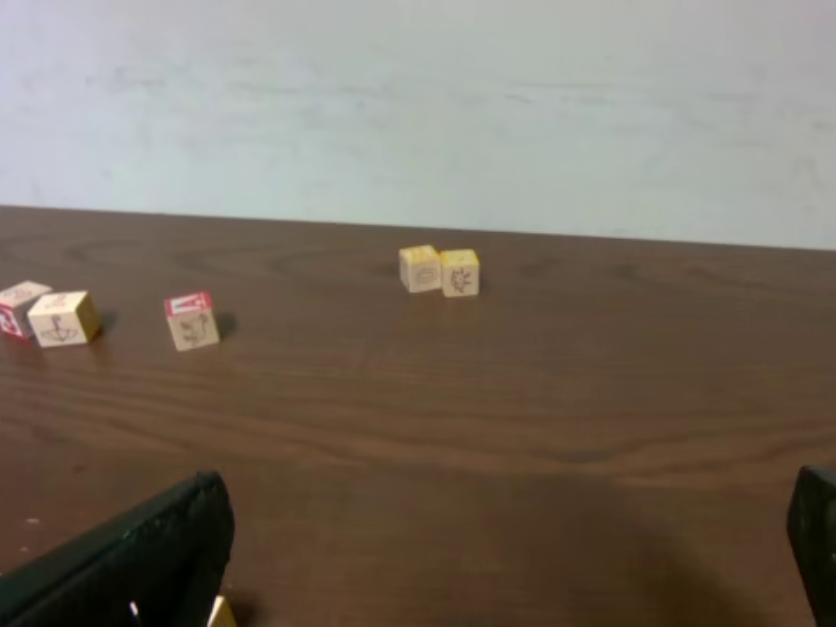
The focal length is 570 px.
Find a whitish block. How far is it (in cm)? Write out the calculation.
Pixel: (9, 303)
Edges: (3, 330), (24, 282)
Size in pixels = sqrt((24 - 3)^2 + (330 - 282)^2) = 52 px
Physical size ≈ 3.7 cm
Depth = focal length * physical size / size in pixels = 570 * 3.7 / 52 = 40.6 cm
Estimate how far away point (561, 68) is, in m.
0.507
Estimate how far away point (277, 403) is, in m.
0.361
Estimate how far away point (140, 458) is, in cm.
32.0
